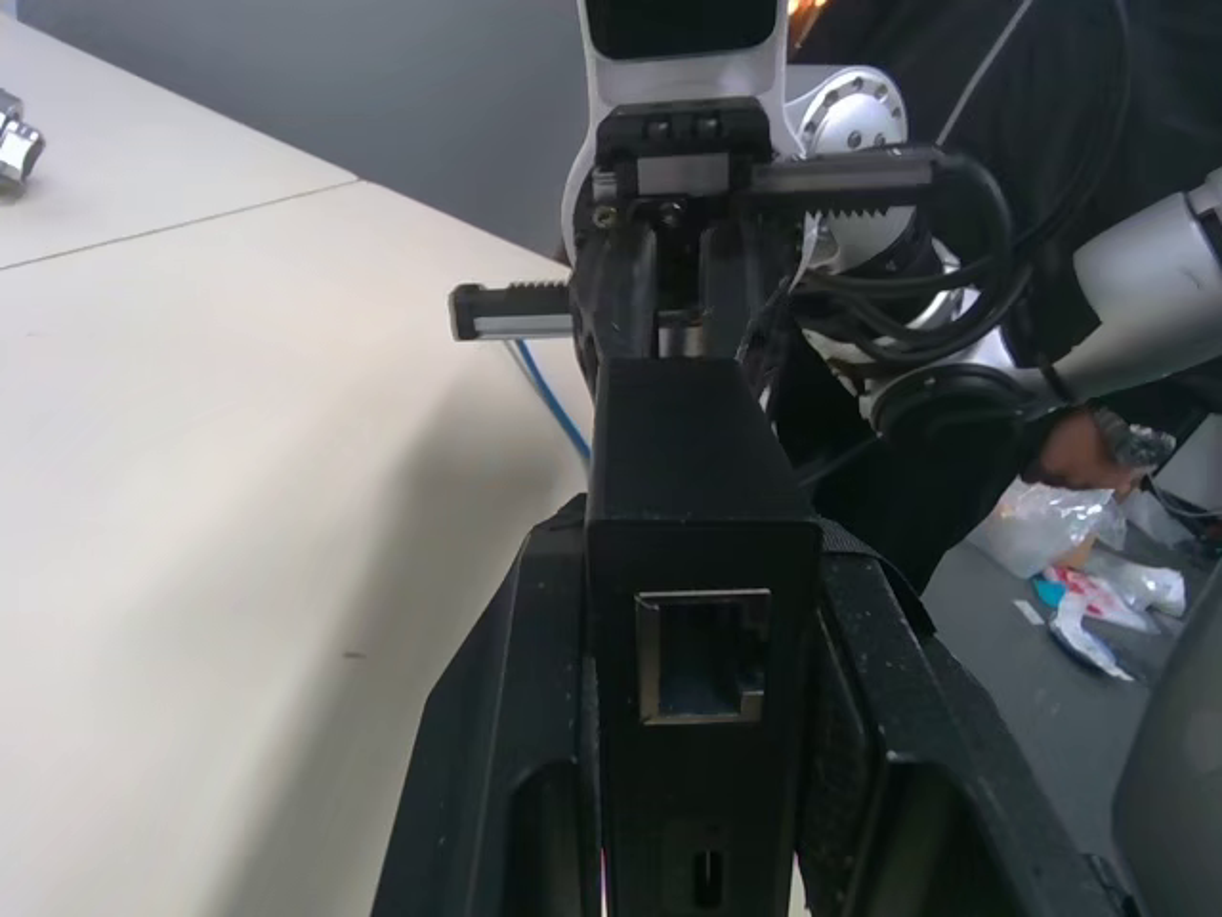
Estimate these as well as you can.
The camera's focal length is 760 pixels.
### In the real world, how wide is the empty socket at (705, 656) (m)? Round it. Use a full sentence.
To fit around the empty socket at (705, 656), the fingers should spread 0.01 metres.

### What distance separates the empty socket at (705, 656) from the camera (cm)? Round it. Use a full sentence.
The camera sees the empty socket at (705, 656) at a depth of 7 centimetres.

